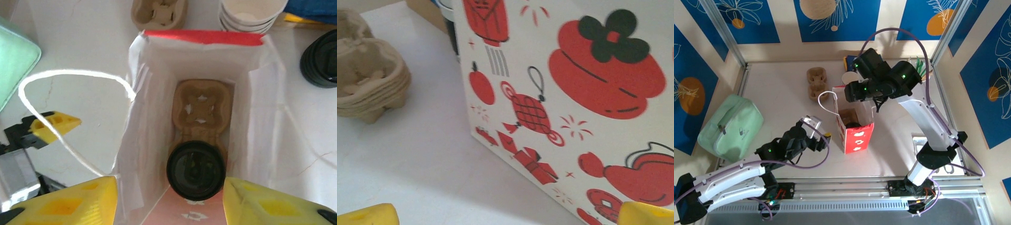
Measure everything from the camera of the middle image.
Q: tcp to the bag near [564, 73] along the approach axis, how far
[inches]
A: 2.4 inches
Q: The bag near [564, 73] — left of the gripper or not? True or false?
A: false
